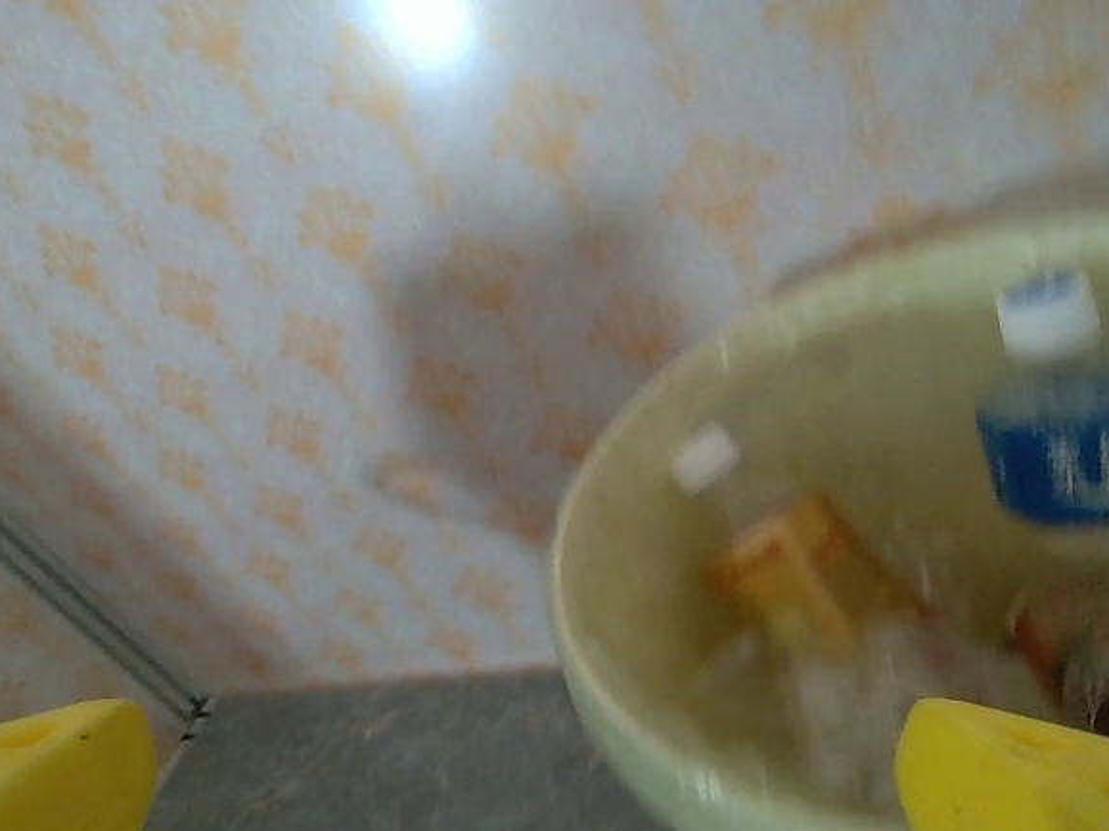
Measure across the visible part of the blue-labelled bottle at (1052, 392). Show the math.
True span ≈ 10.7 cm
Edge pixels: (1052, 272), (1052, 542)
Apparent span = 542 − 272 = 270 px
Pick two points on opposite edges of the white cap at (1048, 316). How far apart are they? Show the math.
True span ≈ 3.5 cm
Edge pixels: (1040, 274), (1057, 359)
Apparent span = √((1057 − 1040)² + (359 − 274)²) = 87 px
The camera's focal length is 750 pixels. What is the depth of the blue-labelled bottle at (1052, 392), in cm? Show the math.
Depth = focal length × true span ÷ apparent span = 750 × 10.7 ÷ 270 = 29.7 cm
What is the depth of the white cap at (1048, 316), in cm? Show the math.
Depth = focal length × true span ÷ apparent span = 750 × 3.5 ÷ 87 = 30.2 cm
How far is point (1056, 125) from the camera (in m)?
0.32
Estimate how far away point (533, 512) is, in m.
0.56
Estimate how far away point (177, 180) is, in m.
0.46
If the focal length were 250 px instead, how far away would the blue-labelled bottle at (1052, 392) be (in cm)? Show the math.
Depth = focal length × true span ÷ apparent span = 250 × 10.7 ÷ 270 = 9.9 cm
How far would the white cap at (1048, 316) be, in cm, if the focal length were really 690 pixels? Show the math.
Depth = focal length × true span ÷ apparent span = 690 × 3.5 ÷ 87 = 27.8 cm
